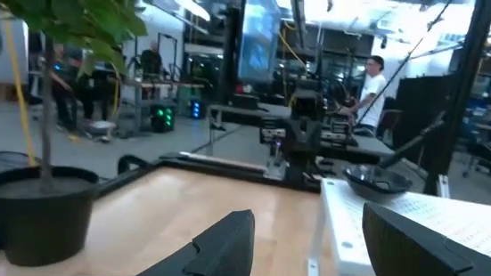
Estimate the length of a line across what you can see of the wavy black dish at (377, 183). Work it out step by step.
Physical span ≈ 7.3 cm
Opposite edges: (344, 175), (404, 192)
Apparent span = √((404 − 344)² + (192 − 175)²) = 62 px
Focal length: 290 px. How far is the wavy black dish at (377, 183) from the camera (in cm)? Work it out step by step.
Distance = focal length × physical span ÷ apparent span = 290 × 7.3 ÷ 62 = 34.1 cm
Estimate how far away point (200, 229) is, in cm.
50.1
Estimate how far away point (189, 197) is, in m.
0.622
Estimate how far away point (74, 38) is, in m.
0.294
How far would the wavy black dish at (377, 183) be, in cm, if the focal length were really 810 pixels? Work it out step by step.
Distance = focal length × physical span ÷ apparent span = 810 × 7.3 ÷ 62 = 95.4 cm
